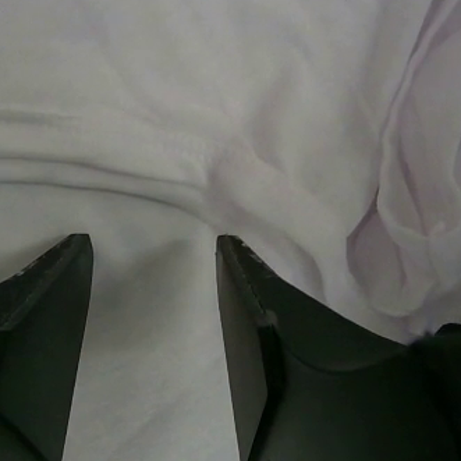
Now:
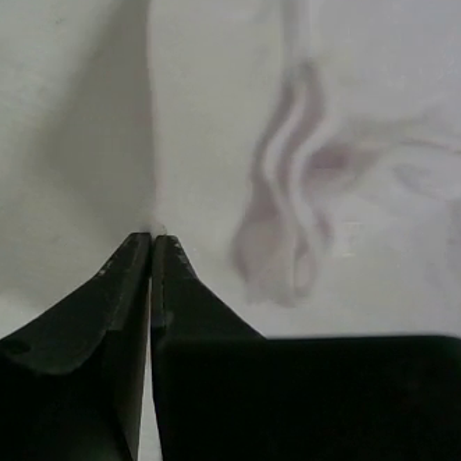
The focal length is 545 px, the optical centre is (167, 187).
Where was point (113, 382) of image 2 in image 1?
on the gripper
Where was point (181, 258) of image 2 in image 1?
on the gripper
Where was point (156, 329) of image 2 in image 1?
on the gripper
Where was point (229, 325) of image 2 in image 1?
on the gripper
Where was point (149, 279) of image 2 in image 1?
on the gripper
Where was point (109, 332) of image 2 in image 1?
on the gripper
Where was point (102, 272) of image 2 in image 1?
on the gripper
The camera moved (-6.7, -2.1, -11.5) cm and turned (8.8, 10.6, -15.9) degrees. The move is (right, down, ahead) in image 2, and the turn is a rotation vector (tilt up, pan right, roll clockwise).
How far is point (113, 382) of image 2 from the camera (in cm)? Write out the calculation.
Match in image 1: it moves with the camera, so can't triangulate
Depth by eye: about 6.3 cm
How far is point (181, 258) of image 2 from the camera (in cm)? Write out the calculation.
Match in image 1: it moves with the camera, so can't triangulate
Depth by eye: about 12.2 cm
